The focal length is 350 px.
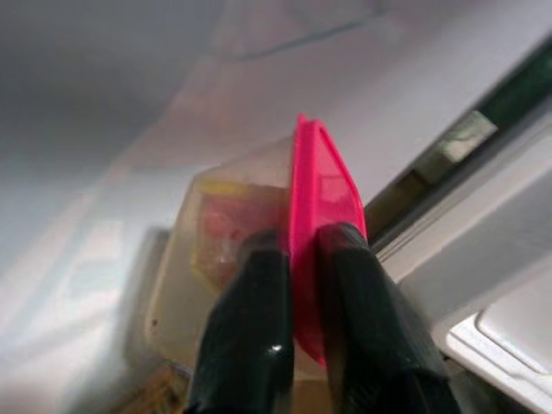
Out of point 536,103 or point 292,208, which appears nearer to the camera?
point 292,208

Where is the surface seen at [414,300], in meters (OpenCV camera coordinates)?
(0.118, 0.080, 0.304)

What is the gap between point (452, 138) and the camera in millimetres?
266

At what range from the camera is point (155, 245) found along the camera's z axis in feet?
0.668

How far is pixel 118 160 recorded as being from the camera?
0.231 m

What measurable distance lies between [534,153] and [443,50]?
0.318 feet

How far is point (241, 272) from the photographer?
7.1 cm

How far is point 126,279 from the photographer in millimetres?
175

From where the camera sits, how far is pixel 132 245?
0.193m

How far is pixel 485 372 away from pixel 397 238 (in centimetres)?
12.0

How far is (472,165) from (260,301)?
261 millimetres

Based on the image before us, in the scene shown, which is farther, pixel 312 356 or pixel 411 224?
pixel 411 224

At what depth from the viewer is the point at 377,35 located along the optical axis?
0.268 m

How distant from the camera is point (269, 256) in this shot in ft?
0.238

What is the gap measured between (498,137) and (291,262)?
0.244 m

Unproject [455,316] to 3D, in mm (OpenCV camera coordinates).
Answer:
(141, 86, 277)

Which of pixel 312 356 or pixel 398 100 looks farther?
pixel 398 100
